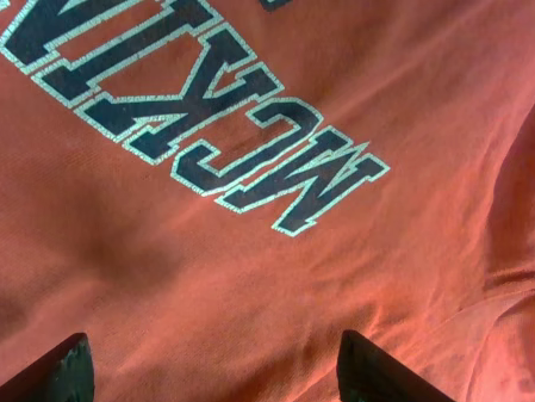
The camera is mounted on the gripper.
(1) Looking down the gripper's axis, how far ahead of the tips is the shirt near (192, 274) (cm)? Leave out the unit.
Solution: 2.8
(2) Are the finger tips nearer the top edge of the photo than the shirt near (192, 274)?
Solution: no
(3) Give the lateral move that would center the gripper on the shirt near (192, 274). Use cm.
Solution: left 0.7
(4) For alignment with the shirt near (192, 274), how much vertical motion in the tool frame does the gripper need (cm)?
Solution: up 0.4
